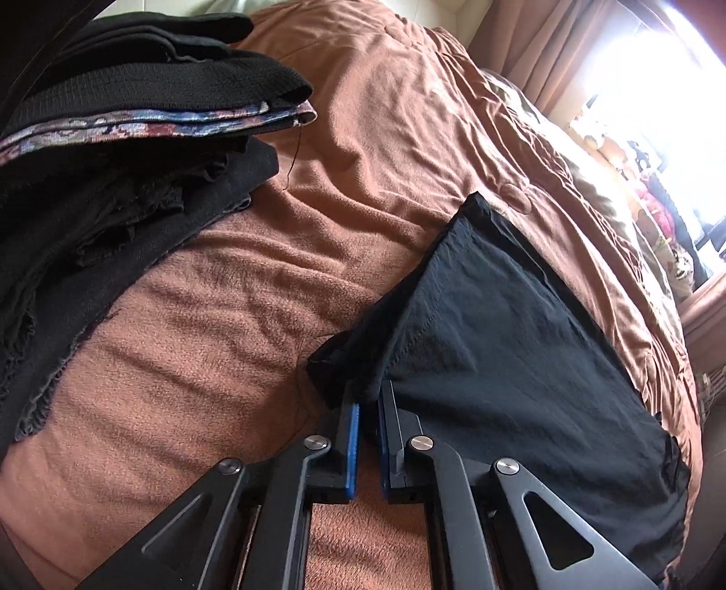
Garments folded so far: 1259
(1) i need the depth for the brown blanket located at (218, 363)
Use mm. Digits only.
Solution: 122
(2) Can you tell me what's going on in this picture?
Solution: A gripper is holding the edge of a dark piece of fabric on a bed with a brownish-pink cover, with folded clothes stacked nearby and a bright window in the background.
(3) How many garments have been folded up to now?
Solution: 1259 garments
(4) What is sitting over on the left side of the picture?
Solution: It's a stack of folded, mostly black clothes.
(5) Find the distance between the surface at (329, 454) and the camera. Use mm. Digits only.
Solution: 72
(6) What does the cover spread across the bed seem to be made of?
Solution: Soft, fleecy fabric
